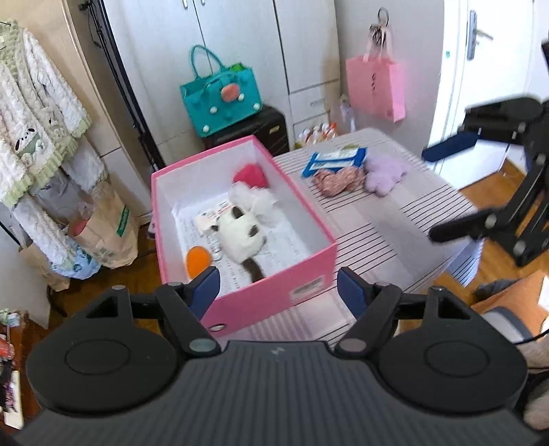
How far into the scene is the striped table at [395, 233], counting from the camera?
404 mm.
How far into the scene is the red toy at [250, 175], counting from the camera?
484 mm.
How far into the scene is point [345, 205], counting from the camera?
462 mm.
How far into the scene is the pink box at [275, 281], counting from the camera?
268 mm.
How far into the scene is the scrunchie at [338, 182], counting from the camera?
448 mm.
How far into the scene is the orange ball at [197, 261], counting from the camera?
382 mm.
